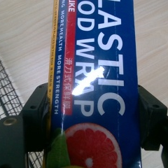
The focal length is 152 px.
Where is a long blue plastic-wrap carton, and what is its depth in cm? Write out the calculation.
Position in the image: (96, 70)
Endpoints: (49, 84), (137, 84)
Size in the image = 137 − 49 = 88 px
Actual size ≈ 4.9 cm
Depth = focal length × actual size ÷ size in the image = 152 × 4.9 ÷ 88 = 8.5 cm
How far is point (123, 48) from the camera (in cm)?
8.9
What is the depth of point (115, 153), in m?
0.074
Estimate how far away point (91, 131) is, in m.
0.076
